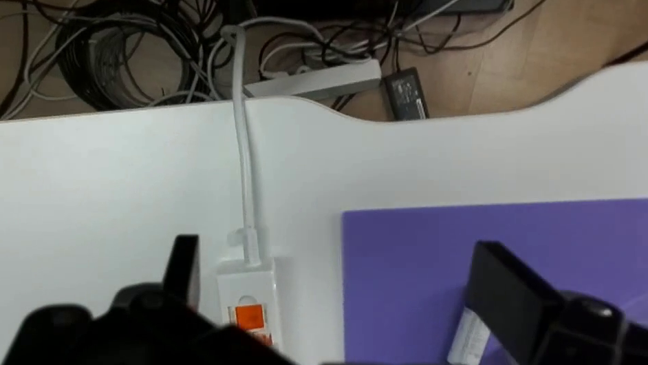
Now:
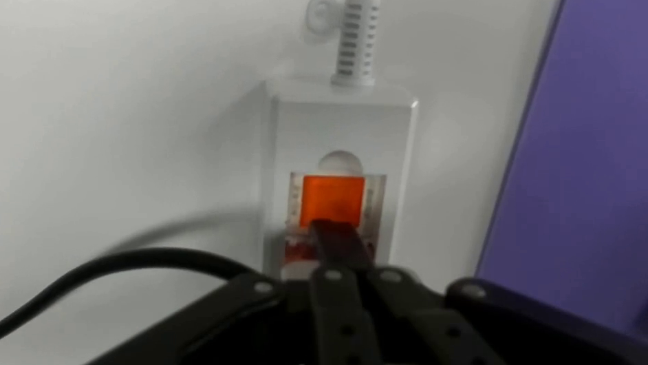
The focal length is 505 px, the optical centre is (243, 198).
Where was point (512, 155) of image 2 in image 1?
[340, 283]
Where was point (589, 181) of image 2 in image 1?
[382, 292]
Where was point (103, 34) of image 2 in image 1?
[148, 253]
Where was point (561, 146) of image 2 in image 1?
[362, 277]
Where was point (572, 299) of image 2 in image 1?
[396, 353]
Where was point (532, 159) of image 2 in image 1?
[351, 284]
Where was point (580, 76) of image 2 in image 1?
[360, 245]
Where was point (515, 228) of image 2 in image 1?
[354, 319]
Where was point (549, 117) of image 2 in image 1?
[352, 265]
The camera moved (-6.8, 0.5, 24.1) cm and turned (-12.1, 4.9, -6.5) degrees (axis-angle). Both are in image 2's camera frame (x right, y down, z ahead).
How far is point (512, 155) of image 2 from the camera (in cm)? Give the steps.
Same point in image 1: (340, 283)
Lens distortion: small
Corrected for the turn = (340, 283) rotated by (12.1, -4.9, 6.5) degrees = (291, 183)
Shift in x = 291 - 512 = -221 px
Pixels from centre = 291 - 243 = 48 px
Depth = (focal length · move right - pixels from centre · move ahead) / shift = (505 · (-6.8) - 48 · 24.1) / (-221) = (-3434 - 1156.8) / (-221) = -4590.8 / (-221) = 20.8 cm
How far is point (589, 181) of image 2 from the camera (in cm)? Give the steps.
Same point in image 1: (382, 292)
Lens distortion: small
Corrected for the turn = (382, 292) rotated by (12.1, -4.9, 6.5) degrees = (329, 196)
Shift in x = 329 - 589 = -260 px
Pixels from centre = 329 - 243 = 86 px
Depth = (focal length · move right - pixels from centre · move ahead) / shift = (505 · (-6.8) - 86 · 24.1) / (-260) = (-3434 - 2072.6) / (-260) = -5506.6 / (-260) = 21.2 cm
